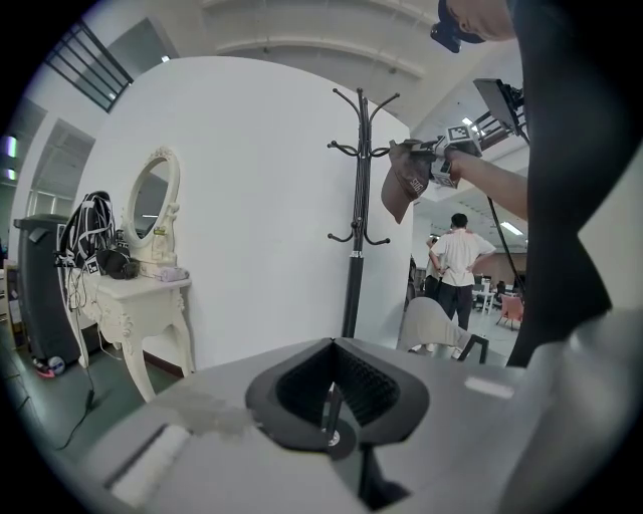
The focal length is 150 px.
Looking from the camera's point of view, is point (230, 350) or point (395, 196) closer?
point (395, 196)

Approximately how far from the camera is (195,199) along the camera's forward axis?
0.695m

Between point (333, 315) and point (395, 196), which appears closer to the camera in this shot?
point (395, 196)

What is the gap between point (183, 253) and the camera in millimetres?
673

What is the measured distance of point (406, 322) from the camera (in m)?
0.732

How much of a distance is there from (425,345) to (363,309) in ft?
1.414

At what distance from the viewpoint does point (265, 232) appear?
747 millimetres

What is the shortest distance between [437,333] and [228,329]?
3.907 feet

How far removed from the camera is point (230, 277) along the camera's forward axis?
72.2 cm

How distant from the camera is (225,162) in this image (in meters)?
0.711

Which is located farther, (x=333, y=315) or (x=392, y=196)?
(x=333, y=315)

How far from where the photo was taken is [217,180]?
0.710 m

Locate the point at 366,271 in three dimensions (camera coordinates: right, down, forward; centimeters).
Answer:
(22.8, 6.7, 80.8)

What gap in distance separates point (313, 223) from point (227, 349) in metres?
0.890

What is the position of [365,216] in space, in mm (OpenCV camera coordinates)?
(142, -150, 508)

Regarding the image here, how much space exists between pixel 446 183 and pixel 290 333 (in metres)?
0.930

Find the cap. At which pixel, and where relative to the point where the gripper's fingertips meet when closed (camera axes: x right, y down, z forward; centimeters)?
[405, 181], offset (22.8, -28.2, 27.3)

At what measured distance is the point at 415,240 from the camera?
4.315 metres
